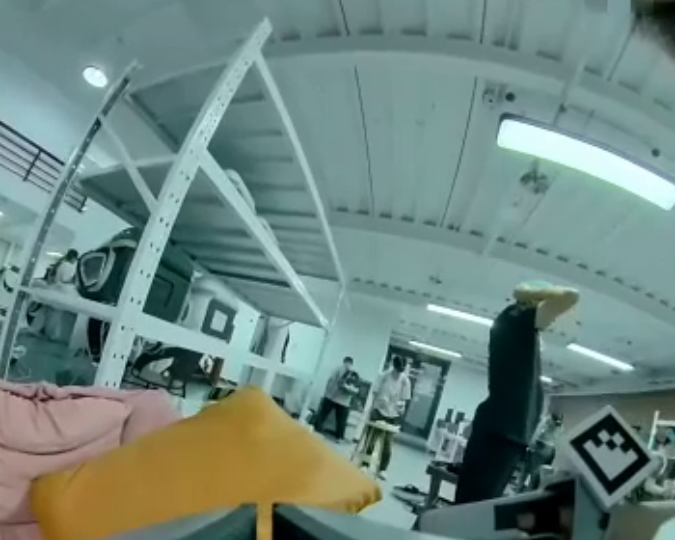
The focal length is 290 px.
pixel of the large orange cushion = (x=186, y=463)
